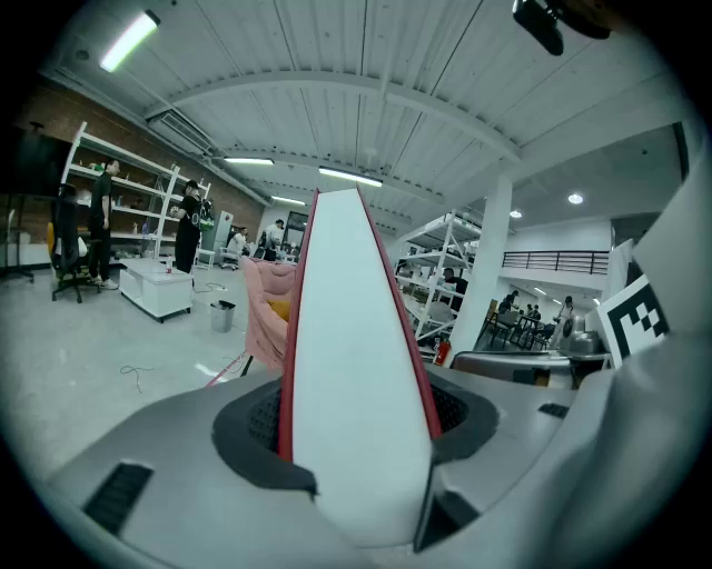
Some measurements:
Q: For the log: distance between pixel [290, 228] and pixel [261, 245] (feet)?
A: Approximately 7.8 ft.
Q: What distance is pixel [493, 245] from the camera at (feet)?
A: Looks like 5.4 ft.
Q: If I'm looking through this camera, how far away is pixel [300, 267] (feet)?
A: Its depth is about 0.3 ft.
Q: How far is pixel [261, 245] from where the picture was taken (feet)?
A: Pixel [261, 245] sits about 11.9 ft away.
